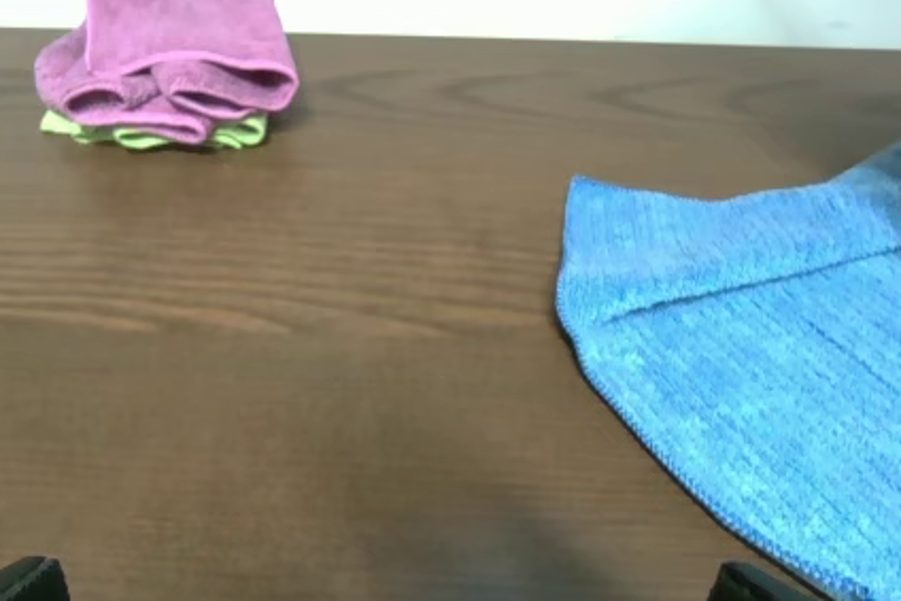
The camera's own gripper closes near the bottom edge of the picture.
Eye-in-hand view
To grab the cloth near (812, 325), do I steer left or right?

Right.

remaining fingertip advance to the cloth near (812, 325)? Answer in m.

About 0.231 m.

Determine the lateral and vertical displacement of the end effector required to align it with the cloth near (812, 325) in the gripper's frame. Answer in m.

Right by 0.208 m, then down by 0.062 m.

